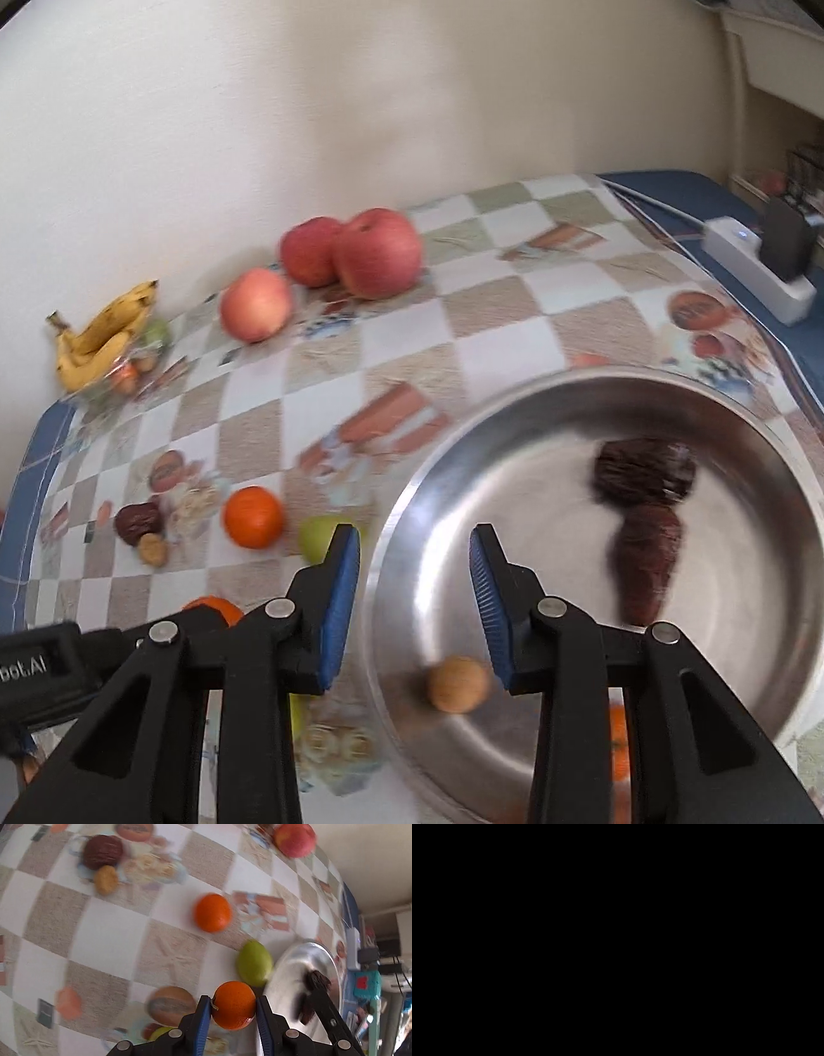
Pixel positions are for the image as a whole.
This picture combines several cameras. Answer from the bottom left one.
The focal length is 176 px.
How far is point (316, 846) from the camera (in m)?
0.36
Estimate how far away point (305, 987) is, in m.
0.27
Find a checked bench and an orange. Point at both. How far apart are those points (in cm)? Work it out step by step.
Checked bench: at (94, 935), depth ≈ 12.0 cm
Orange: at (234, 1005), depth ≈ 11.6 cm
Offset across the image ≈ 13.2 cm
Depth offset = 12.0 - 11.6 = 0.4 cm
Straight-line distance = √(offset across the image² + depth offset²) = √(13.2² + 0.4²) = 13.2 cm
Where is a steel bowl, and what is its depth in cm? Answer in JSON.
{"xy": [328, 958], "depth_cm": 27.3}
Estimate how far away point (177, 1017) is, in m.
0.16
